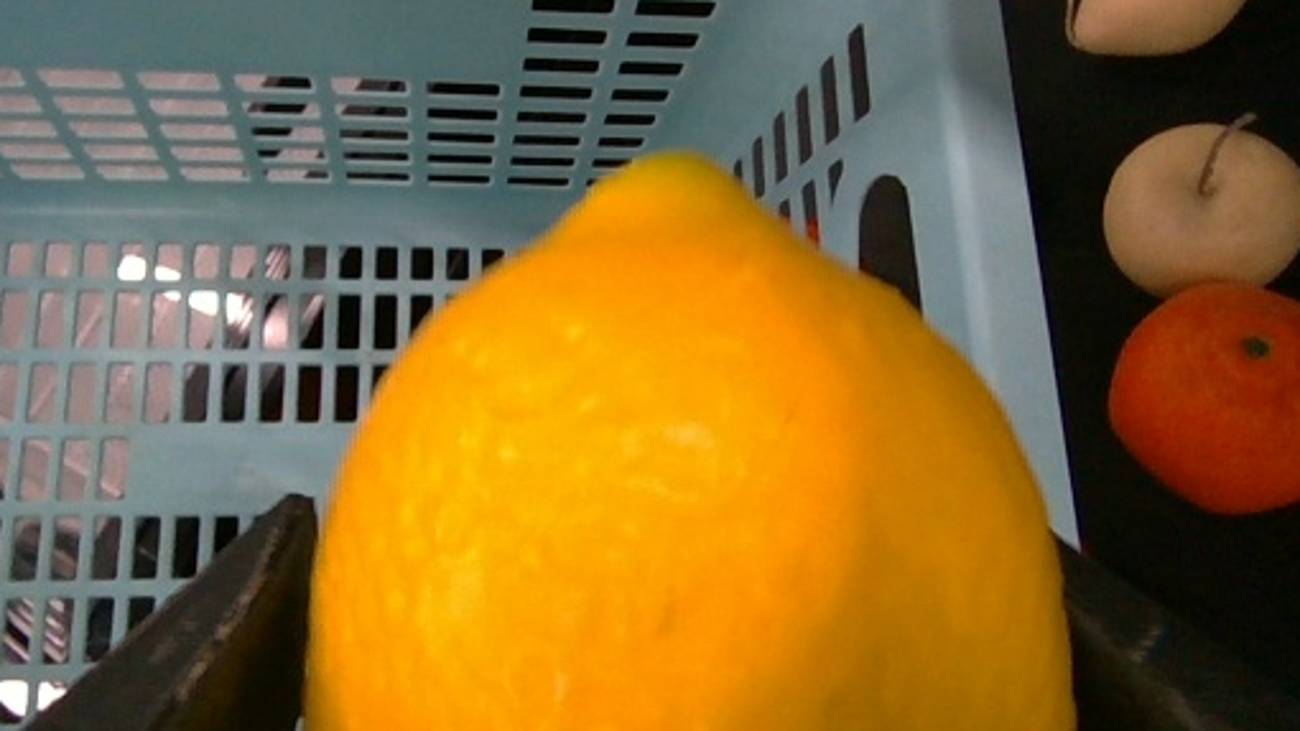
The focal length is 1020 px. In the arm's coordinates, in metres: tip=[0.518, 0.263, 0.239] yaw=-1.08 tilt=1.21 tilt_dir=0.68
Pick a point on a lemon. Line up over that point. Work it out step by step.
Lemon: at (694, 556)
Spot straight below the gripper: (633, 537)
Gap right in the image ≈ 0.015 m
Gap up in the image ≈ -0.016 m
Image right, in the arm's axes = (cos(yaw), sin(yaw)) = (cos(-1.08), sin(-1.08)) = (0.471, -0.882)
Image up, in the arm's axes = (-sin(yaw), cos(yaw)) = (0.882, 0.471)
Move = gap right × image right + gap up × image up = 0.015 × (0.471, -0.882) + (-0.016) × (0.882, 0.471) = (-0.007, -0.021) m
New position = tip + move = (0.518, 0.263) + (-0.007, -0.021) = (0.511, 0.242) m
Distance to move = √((-0.007)² + (-0.021)²) = 0.022 m
Lined up to begin with (within 0.02 m)? 0.022 ≥ 0.02, so no
